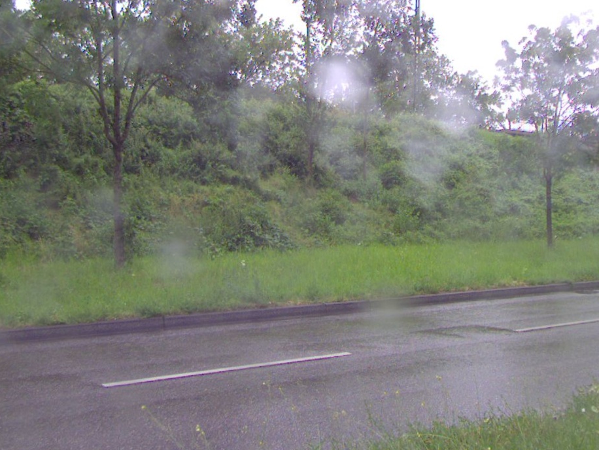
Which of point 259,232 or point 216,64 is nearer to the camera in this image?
point 216,64

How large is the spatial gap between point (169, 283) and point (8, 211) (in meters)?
6.23

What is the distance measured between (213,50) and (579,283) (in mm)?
9825

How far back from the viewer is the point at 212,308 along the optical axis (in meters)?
10.2

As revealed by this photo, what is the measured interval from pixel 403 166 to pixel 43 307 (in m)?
19.4

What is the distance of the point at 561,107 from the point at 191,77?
48.0 feet

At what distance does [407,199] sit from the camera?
79.1 feet

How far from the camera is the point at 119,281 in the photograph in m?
12.3

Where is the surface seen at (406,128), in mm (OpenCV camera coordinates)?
(5367, -4713, 32854)

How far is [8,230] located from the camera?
1542cm

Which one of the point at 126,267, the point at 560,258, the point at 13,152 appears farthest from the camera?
the point at 13,152

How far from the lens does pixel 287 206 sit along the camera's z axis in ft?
67.4

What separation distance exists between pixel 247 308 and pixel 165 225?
760cm

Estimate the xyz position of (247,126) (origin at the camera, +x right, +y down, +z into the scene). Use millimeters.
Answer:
(-2136, -3813, 25887)

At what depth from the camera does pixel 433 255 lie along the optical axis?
17.7 m

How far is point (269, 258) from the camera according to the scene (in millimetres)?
15492

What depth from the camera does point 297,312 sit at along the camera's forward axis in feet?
36.6

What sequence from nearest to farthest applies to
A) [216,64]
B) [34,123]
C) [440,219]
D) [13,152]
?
[34,123], [216,64], [13,152], [440,219]

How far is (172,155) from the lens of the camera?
69.9ft

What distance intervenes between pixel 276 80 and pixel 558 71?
3995 cm

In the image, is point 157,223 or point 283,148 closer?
point 157,223

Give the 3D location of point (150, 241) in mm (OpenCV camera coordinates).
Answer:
(-3826, 395, 16202)

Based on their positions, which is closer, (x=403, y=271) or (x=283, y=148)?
(x=403, y=271)
